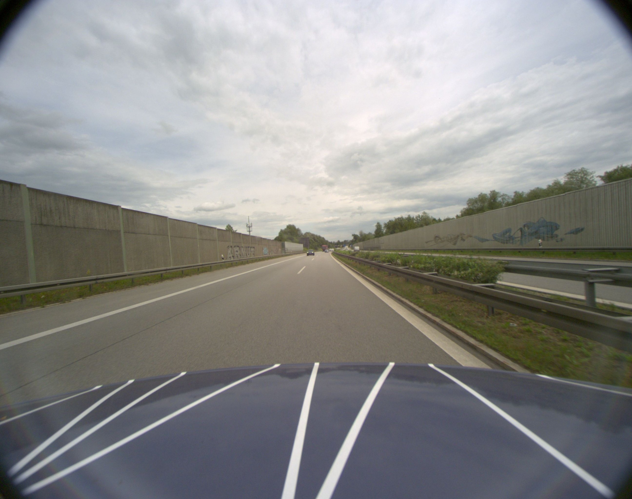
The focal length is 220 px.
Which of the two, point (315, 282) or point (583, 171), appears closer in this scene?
point (315, 282)

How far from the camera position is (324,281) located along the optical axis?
11267mm

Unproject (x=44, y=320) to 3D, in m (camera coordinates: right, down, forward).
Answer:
(-7.28, 1.82, 5.93)

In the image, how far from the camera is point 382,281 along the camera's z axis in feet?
31.5

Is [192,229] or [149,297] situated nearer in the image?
[149,297]

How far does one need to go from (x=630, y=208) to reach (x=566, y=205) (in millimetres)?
3469

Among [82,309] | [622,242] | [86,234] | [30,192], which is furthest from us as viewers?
[622,242]

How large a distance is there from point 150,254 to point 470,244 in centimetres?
3217

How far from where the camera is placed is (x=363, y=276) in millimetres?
11822

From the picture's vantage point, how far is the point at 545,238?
17.8 metres

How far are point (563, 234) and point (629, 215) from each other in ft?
12.4

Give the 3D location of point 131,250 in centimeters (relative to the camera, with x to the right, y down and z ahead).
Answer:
(-1077, -8, 1289)

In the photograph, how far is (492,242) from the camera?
2356 cm

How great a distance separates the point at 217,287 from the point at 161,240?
8.35m

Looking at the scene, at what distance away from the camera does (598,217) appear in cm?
1415

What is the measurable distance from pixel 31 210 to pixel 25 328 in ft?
19.9

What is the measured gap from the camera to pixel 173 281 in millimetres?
13316

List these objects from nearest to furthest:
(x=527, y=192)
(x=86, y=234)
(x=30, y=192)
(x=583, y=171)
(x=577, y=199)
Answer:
(x=30, y=192) → (x=86, y=234) → (x=577, y=199) → (x=583, y=171) → (x=527, y=192)

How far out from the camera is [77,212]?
10097 millimetres

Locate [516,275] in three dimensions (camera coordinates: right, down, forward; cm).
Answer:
(420, 50, 469)

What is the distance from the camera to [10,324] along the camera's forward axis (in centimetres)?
562

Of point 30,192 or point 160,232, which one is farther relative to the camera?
point 160,232

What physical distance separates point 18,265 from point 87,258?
7.97 feet
